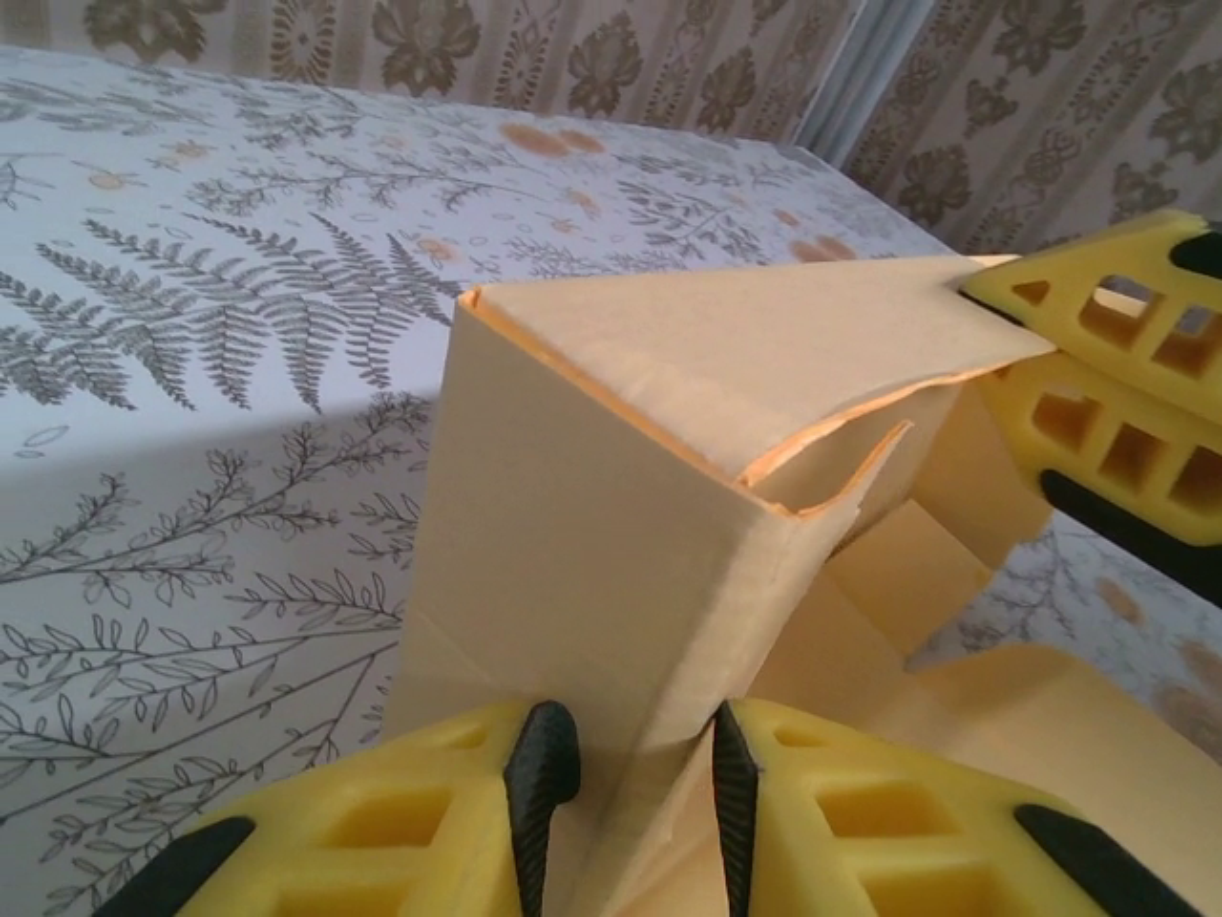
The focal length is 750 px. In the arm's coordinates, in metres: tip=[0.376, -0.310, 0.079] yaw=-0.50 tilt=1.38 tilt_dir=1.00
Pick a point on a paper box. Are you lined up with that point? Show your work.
Paper box: at (663, 447)
Spot straight below the gripper: (631, 731)
Gap right in the picture: about -0.013 m, after correcting for the viewing angle (in raw pixels, the point is right of the landing spot)
Gap up in the picture: about 0.002 m
Picture right, in the arm's axes = (cos(yaw), sin(yaw)) = (cos(-0.50), sin(-0.50)) = (0.878, -0.479)
Picture up, in the arm's axes = (-sin(yaw), cos(yaw)) = (0.479, 0.878)
Move = gap right * picture right + gap up * picture up = -0.013 * (0.878, -0.479) + 0.002 * (0.479, 0.878) = (-0.010, 0.008) m
New position = tip + move = (0.376, -0.310) + (-0.010, 0.008) = (0.366, -0.302) m
Length of the move = sqrt((-0.010)^2 + 0.008^2) = 0.013 m
Lined up (within 0.02 m)? 0.013 < 0.02, so yes
